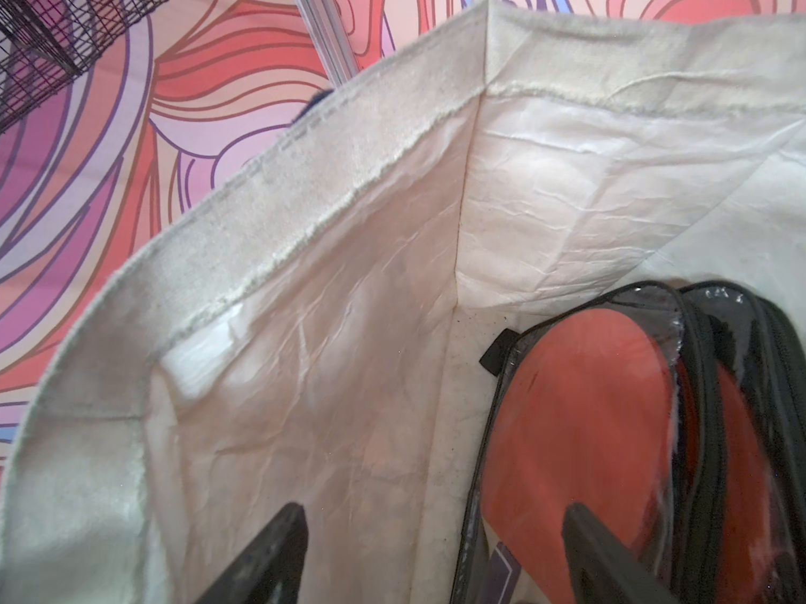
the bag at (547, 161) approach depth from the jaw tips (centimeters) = 10.3
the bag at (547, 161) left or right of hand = right
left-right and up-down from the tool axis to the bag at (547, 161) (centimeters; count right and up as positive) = 4.8, 7.6
